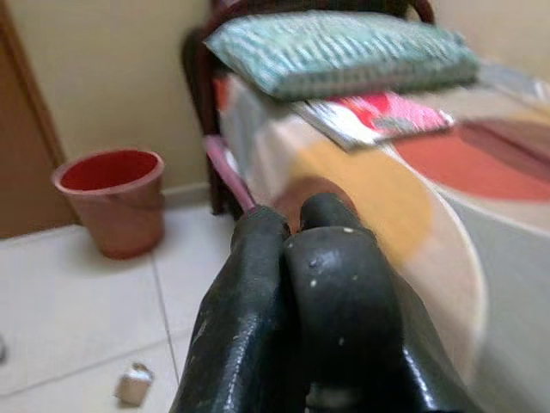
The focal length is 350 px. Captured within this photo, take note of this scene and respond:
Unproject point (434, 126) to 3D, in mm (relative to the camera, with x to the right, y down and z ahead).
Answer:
(306, -142, 676)

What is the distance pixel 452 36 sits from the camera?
90.4 centimetres

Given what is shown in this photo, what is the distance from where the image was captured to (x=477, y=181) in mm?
549

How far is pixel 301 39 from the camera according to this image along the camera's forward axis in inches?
29.07

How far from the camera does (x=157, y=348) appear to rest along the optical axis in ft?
2.941

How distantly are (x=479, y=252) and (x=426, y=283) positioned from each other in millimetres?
85

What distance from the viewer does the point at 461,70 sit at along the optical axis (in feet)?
2.874

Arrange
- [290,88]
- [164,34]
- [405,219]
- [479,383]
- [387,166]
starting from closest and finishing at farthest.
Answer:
[479,383] → [405,219] → [387,166] → [290,88] → [164,34]

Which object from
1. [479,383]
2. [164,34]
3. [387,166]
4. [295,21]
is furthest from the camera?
[164,34]

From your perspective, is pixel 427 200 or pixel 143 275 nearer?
pixel 427 200

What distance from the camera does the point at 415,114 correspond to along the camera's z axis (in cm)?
72.1

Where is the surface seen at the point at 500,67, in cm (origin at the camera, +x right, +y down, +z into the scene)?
(65.7, -38.5, 102.3)

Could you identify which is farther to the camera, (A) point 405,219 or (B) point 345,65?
(B) point 345,65

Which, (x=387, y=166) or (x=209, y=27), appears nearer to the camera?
(x=387, y=166)

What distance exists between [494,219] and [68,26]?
1.076m

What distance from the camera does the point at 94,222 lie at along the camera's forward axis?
40.23 inches

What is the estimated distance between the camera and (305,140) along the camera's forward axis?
0.634 m

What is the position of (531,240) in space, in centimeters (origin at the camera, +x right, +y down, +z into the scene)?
(32.7, 5.3, 44.6)

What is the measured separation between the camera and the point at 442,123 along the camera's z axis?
26.97 inches

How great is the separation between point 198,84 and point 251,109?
33.1cm

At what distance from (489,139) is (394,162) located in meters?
0.238

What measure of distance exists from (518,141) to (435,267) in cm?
42.1

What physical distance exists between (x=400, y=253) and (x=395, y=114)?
37.7 cm
